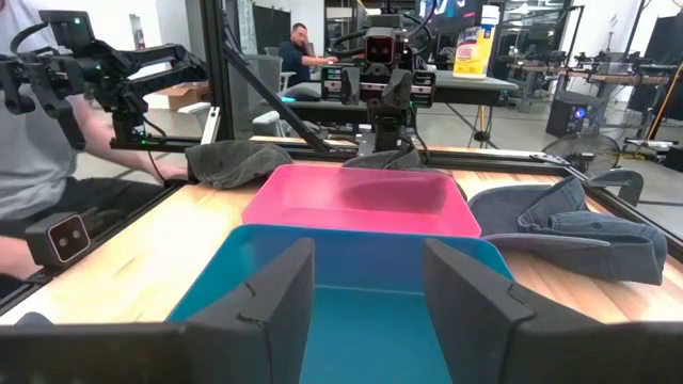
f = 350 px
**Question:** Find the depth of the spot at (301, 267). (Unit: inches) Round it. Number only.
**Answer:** 3

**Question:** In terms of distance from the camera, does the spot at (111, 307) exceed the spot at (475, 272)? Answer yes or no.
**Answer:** Yes.

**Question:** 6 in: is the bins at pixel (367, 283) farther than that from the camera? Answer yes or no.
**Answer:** Yes.

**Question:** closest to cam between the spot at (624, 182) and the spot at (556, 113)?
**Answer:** spot at (624, 182)

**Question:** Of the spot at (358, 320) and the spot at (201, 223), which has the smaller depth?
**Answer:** spot at (358, 320)

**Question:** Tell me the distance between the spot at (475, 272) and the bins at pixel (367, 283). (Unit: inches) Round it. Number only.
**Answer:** 12

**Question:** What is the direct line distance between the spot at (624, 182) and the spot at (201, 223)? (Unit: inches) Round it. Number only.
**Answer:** 28

